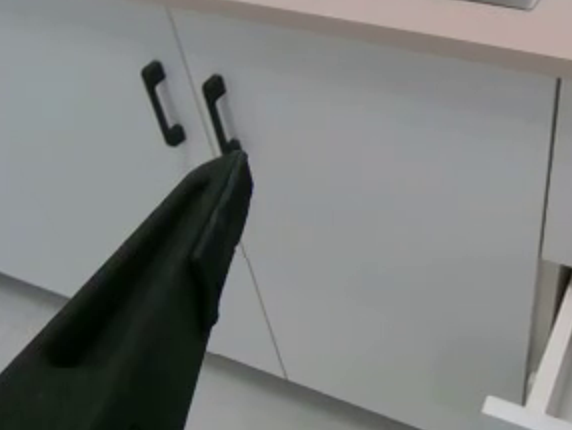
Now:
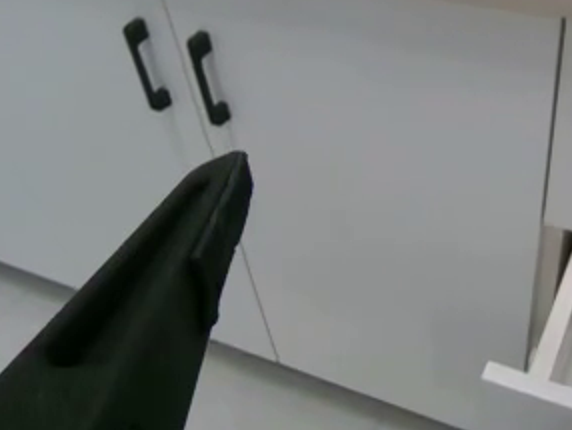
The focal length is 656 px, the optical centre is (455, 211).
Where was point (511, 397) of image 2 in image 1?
[509, 429]
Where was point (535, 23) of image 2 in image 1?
[531, 80]
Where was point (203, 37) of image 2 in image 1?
[217, 80]
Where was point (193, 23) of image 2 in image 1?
[208, 67]
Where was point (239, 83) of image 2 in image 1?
[251, 123]
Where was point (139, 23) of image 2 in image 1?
[156, 65]
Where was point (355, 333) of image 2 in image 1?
[360, 354]
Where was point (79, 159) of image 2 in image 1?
[95, 186]
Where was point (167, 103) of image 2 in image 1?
[181, 139]
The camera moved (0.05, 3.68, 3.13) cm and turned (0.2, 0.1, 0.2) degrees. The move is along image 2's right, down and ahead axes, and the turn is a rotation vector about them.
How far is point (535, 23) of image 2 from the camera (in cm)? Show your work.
Match in image 1: (531, 80)
Lens distortion: small
With the camera's turn undone = (531, 80) rotated by (-0.2, -0.1, -0.2) degrees = (529, 82)
Parallax in y = 82 - 23 = 59 px
Pixels from centre = 82 - 211 = -129 px
Depth = (focal length * move down - pixels from centre * move ahead) / parallax = (656 * 3.68 - (-129) * 3.13) / 59 = (2414.08 - (-403.77)) / 59 = 2817.85 / 59 = 47.8 cm
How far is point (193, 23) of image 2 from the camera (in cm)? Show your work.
Match in image 1: (208, 67)
Lens distortion: small
With the camera's turn undone = (208, 67) rotated by (-0.2, -0.1, -0.2) degrees = (206, 70)
Parallax in y = 70 - 23 = 47 px
Pixels from centre = 70 - 211 = -141 px
Depth = (focal length * move down - pixels from centre * move ahead) / parallax = (656 * 3.68 - (-141) * 3.13) / 47 = (2414.08 - (-441.33)) / 47 = 2855.41 / 47 = 60.8 cm
